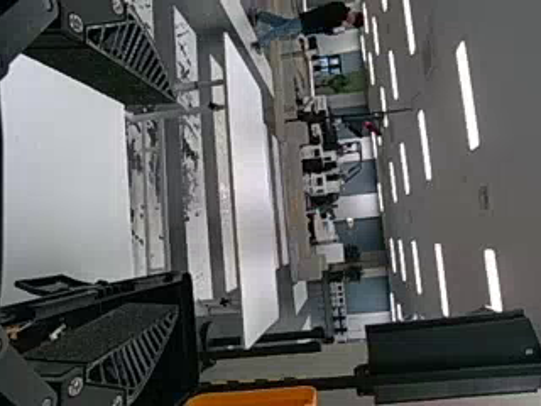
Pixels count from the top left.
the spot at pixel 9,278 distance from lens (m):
0.45
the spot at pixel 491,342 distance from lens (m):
1.47
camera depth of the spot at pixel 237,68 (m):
1.57
